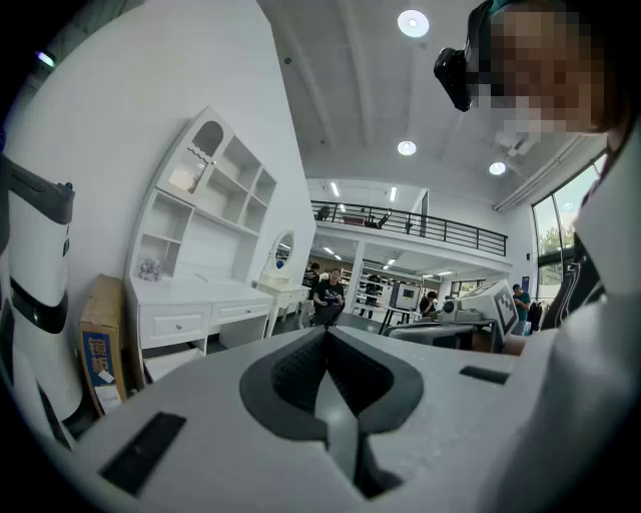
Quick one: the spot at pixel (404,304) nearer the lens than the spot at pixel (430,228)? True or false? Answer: true
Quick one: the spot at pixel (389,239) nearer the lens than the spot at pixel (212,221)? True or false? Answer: false
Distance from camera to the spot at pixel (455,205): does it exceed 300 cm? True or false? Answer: true
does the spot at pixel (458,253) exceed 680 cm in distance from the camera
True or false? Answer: false
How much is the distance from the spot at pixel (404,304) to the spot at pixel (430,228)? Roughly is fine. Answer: ~315 cm
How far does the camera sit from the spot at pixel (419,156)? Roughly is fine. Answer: ~400 cm
